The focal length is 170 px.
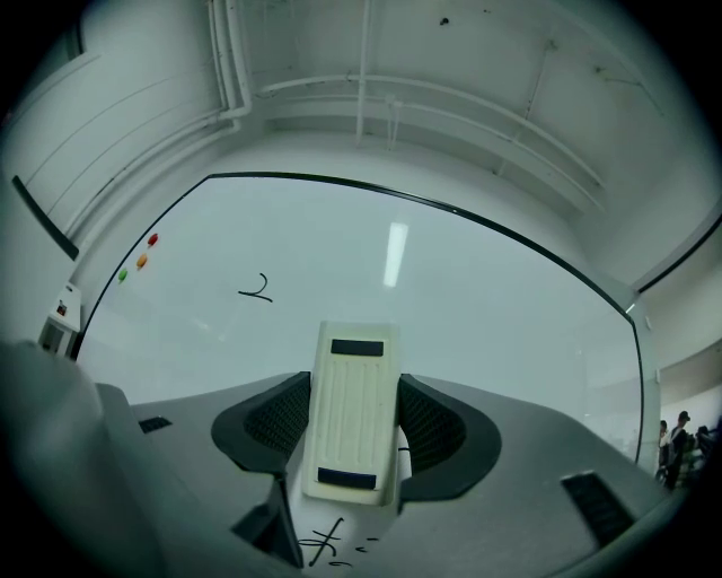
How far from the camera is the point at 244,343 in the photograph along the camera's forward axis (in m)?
0.13

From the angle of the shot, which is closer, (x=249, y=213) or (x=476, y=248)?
(x=476, y=248)

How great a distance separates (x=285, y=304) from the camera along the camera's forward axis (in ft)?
0.49

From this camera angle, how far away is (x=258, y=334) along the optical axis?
0.13m

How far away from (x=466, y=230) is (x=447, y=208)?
0.164 ft

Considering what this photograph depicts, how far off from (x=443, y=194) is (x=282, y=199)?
1048mm

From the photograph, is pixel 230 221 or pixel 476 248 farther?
pixel 230 221

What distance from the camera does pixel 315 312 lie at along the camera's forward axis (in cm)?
14.4

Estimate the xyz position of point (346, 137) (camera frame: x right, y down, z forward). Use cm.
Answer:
(-12.5, -152.1, 137.3)

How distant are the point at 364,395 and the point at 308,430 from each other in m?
0.04

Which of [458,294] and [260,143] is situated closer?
[458,294]

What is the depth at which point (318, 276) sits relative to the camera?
0.535 ft

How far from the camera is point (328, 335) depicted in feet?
0.33

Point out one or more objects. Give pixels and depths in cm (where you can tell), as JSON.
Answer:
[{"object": "eraser", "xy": [353, 412], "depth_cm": 8.1}, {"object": "scrawl", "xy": [323, 543]}]

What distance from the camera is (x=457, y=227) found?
0.658 feet

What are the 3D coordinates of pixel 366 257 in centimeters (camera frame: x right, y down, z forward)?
(0.7, -3.2, 17.4)

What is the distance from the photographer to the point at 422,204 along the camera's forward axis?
22.4 cm

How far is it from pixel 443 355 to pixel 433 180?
128.2 cm
